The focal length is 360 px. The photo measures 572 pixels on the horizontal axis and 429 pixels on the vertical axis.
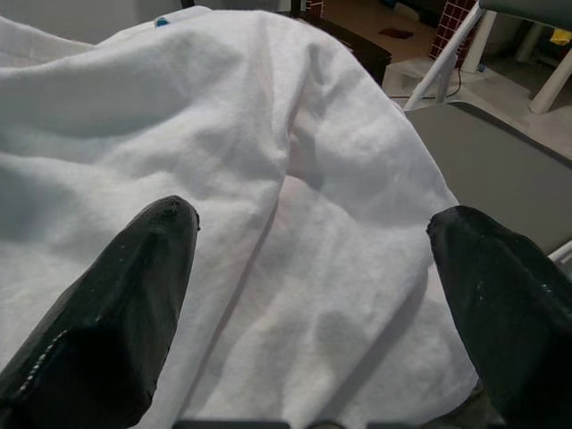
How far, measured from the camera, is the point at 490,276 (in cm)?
7.4

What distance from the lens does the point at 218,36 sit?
15.4cm

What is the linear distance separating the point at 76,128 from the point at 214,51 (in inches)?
2.51

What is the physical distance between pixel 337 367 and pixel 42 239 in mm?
133

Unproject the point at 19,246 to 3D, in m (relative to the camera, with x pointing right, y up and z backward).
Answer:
(-0.101, -0.013, -0.136)

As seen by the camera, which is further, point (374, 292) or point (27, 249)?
point (374, 292)

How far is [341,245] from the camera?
169mm

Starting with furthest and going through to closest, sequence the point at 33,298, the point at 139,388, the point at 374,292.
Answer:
the point at 374,292 → the point at 33,298 → the point at 139,388

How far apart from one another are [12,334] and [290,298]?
10.6 centimetres

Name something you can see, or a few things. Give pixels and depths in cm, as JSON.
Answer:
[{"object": "white cloth", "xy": [295, 179], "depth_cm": 16.0}]

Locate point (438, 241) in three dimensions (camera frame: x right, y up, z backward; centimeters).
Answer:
(4.2, -0.8, -9.9)

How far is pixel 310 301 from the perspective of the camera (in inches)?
6.36

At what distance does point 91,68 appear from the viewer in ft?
0.439

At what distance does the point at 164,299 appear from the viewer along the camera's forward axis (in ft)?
0.246

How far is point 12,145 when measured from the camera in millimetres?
140

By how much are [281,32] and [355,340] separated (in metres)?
0.149

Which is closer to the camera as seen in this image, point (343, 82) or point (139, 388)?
point (139, 388)

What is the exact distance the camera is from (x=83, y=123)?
0.140 meters
